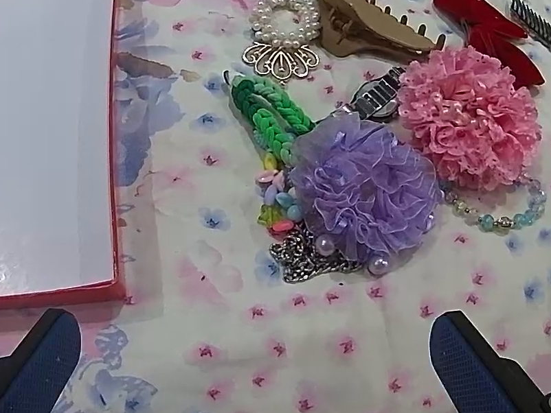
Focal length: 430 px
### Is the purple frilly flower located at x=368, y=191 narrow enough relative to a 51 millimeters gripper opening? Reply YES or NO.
NO

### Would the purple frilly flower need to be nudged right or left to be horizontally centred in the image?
left

